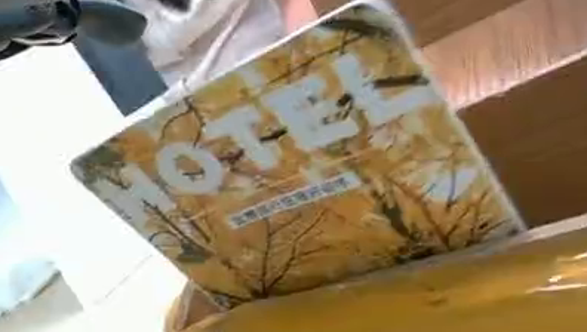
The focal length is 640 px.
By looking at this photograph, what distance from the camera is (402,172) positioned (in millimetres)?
87

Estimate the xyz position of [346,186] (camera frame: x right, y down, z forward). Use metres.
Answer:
(0.007, 0.003, 0.090)

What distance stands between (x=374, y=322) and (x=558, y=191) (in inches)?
1.58

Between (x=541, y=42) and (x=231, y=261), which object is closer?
(x=231, y=261)

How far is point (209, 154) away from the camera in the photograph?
0.091 metres

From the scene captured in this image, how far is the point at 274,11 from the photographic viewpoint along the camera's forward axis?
82.2 cm

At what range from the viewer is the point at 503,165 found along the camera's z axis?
112 millimetres

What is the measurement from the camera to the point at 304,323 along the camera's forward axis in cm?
10.1

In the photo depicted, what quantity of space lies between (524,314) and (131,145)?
0.058 m

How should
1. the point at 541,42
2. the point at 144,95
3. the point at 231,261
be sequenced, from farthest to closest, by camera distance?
1. the point at 144,95
2. the point at 541,42
3. the point at 231,261

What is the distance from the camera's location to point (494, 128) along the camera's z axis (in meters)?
0.109

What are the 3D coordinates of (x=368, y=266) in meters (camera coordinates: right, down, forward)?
(0.011, 0.016, 0.100)

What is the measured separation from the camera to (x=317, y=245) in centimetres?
9.9

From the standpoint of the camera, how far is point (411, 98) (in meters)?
0.079

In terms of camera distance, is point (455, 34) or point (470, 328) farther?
point (455, 34)

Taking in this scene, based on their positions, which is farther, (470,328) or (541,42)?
(541,42)

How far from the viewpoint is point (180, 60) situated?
2.731 ft

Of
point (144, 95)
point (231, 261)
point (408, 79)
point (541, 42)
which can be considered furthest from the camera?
point (144, 95)

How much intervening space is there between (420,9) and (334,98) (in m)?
0.155

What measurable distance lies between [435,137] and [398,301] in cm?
2.6

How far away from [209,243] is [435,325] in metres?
0.037

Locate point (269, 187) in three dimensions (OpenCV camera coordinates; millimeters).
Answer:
(-4, 3, 93)

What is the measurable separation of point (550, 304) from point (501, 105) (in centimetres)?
3.6
